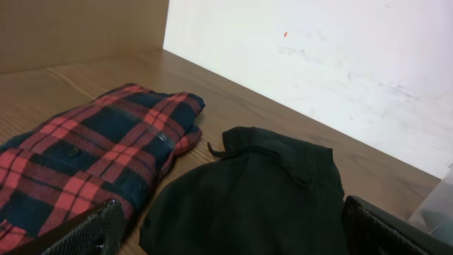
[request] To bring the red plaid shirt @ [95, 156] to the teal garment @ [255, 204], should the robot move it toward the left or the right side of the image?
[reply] Right.
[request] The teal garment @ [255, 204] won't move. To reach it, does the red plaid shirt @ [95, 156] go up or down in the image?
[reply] Down.
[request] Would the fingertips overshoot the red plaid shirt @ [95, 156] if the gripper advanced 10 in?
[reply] Yes.
